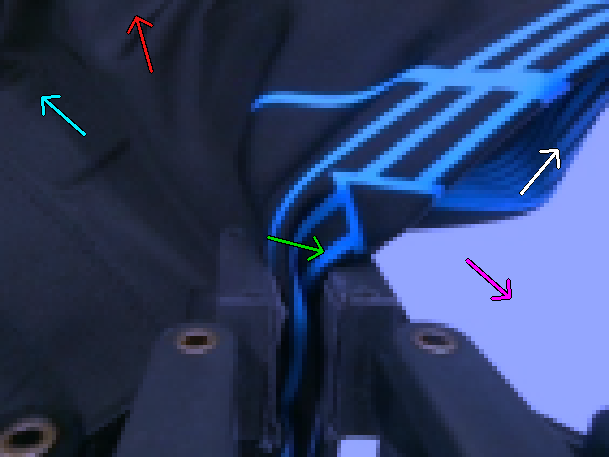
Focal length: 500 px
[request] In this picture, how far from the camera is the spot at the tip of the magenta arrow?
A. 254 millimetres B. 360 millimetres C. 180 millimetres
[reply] A
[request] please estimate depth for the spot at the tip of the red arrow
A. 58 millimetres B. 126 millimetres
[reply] B
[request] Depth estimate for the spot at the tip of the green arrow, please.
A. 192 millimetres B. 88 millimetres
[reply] B
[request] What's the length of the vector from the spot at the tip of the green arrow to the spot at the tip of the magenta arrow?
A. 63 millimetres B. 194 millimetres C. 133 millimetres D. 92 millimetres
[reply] B
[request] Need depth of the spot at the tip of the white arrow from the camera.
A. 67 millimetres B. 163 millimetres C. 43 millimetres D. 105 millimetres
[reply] D
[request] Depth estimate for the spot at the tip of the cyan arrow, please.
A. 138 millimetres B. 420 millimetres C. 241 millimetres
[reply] A
